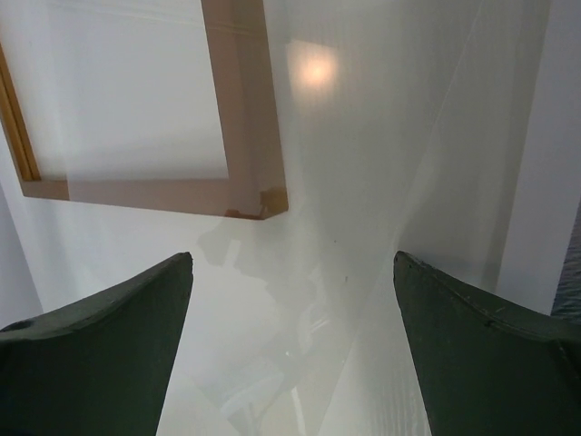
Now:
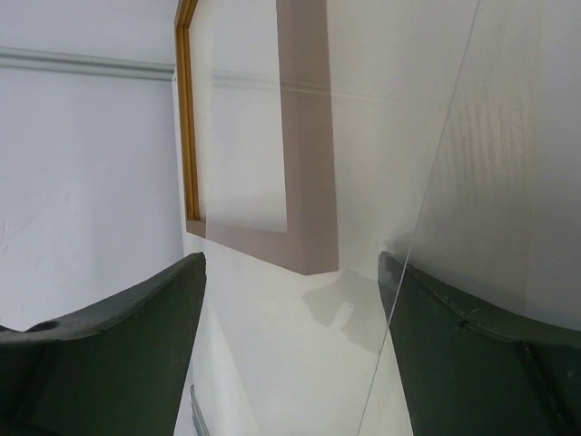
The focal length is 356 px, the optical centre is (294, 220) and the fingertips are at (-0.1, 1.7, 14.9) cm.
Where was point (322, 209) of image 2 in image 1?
[274, 149]
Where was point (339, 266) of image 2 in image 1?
[289, 205]
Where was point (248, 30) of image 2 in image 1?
out of view
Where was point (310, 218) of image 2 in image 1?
[258, 160]
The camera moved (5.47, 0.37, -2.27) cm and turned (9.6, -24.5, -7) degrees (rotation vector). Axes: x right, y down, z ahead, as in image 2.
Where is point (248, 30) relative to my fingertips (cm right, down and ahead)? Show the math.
In image 1: out of view, so can't triangulate
Depth ≈ 29.1 cm
Right of the camera ≈ -3.8 cm
Down from the camera ≈ -15.7 cm
Offset = (right, down, depth) - fingertips = (-3.8, -15.7, 29.1) - (-0.1, 1.7, 14.9) = (-3.7, -17.4, 14.2) cm
Would closing now pinch that exact spot? no
